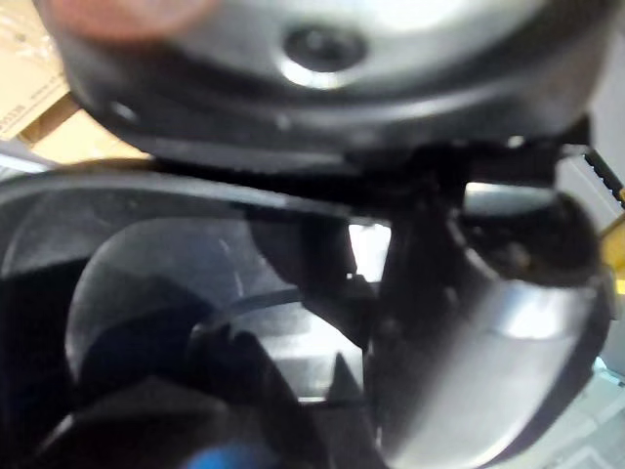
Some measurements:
Is pixel <156, 87> less than 5 inches away from where the picture was taken? -> yes
Is pixel <141, 454> less than 6 inches away from where the picture was taken? -> yes
Is pixel <14, 321> less than 2.8 inches away from where the picture was taken? -> no
Is pixel <96, 262> less than 1.9 inches away from where the picture was taken? -> no
